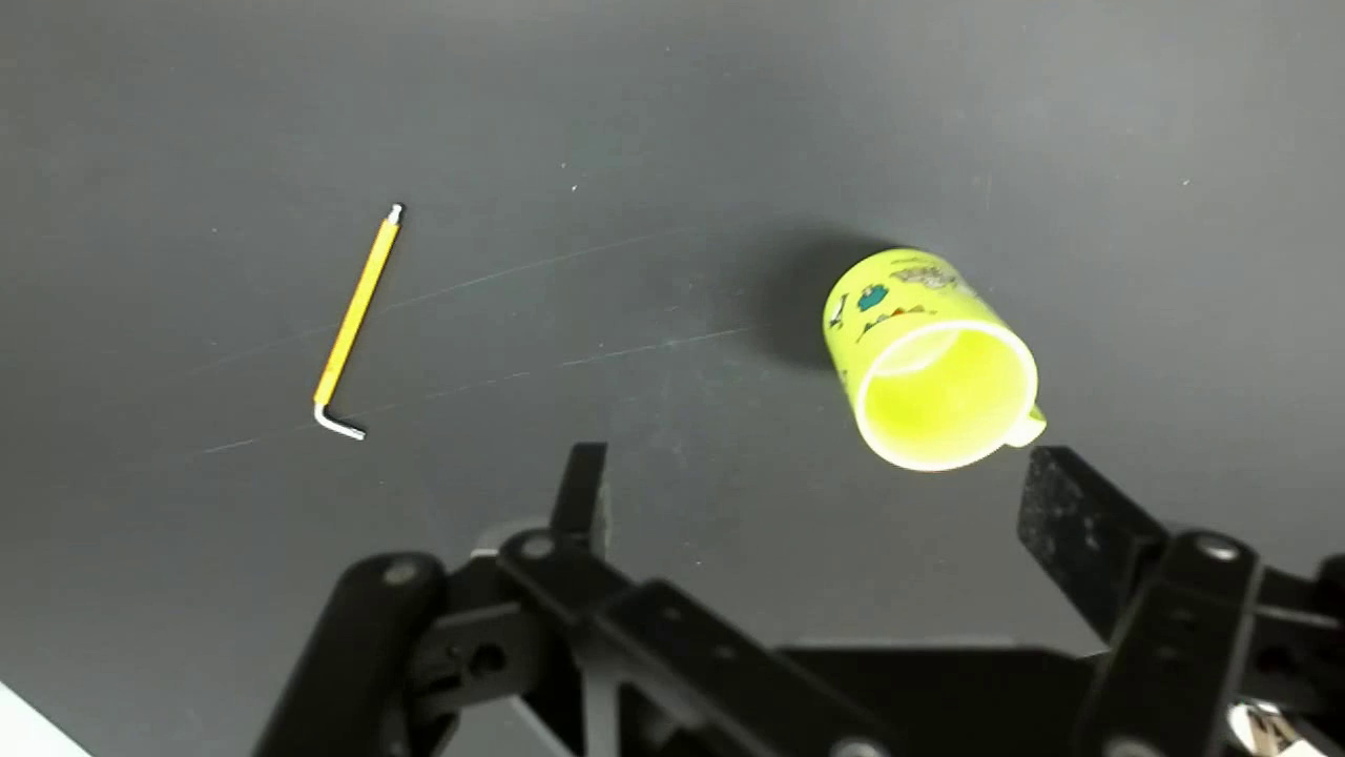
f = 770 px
Question: The cup located at 936,366 — how long is it? Use centimeters. A rough figure will do.
Answer: about 12 centimetres

Question: Is the cup located at 936,366 more than 5 centimetres wide, edge to edge?
Answer: yes

